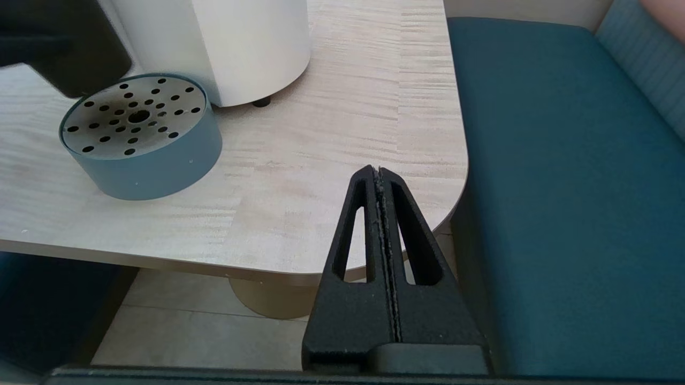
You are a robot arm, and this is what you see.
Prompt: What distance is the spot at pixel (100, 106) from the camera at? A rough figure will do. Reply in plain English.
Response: The depth of the spot at pixel (100, 106) is 0.31 meters.

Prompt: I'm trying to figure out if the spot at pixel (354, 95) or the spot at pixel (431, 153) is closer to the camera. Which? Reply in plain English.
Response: Depth-wise, of the spot at pixel (354, 95) and the spot at pixel (431, 153), the nearer is the spot at pixel (431, 153).

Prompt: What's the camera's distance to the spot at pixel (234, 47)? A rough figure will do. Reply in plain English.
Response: The z-distance from the camera to the spot at pixel (234, 47) is 0.32 meters.

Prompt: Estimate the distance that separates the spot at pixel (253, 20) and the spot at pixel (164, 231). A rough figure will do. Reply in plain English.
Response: The segment joining the spot at pixel (253, 20) and the spot at pixel (164, 231) has a length of 0.20 meters.

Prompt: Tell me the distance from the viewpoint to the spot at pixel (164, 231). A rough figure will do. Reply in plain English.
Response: The spot at pixel (164, 231) sits 0.28 meters from the camera.

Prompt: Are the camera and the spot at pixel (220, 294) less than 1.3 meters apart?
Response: Yep.

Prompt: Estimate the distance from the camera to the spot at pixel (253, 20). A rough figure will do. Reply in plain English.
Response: The camera sees the spot at pixel (253, 20) at a depth of 0.31 meters.

